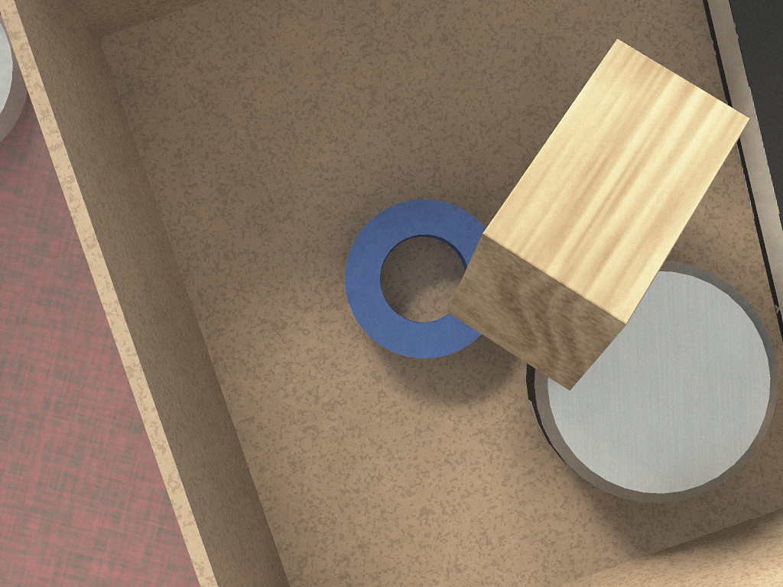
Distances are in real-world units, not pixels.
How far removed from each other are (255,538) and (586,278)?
0.500ft

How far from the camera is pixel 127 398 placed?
1.478 ft

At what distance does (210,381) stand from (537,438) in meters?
0.123

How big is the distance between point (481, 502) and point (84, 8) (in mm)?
227

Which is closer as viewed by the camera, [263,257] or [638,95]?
[638,95]

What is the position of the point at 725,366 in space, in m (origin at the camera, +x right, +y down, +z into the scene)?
(0.115, 0.025, 0.413)

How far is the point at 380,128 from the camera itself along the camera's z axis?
0.448m

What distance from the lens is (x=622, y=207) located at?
35.1cm

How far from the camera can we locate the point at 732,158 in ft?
1.469

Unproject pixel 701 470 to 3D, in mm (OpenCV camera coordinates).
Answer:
(107, 61, 413)

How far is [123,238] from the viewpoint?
1.200 ft

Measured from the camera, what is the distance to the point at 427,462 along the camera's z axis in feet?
1.469

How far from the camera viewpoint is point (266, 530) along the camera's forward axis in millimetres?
439

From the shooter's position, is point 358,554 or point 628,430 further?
point 358,554

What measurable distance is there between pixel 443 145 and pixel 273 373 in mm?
107

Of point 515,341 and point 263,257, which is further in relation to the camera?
point 263,257

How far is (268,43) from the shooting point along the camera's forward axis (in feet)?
1.469
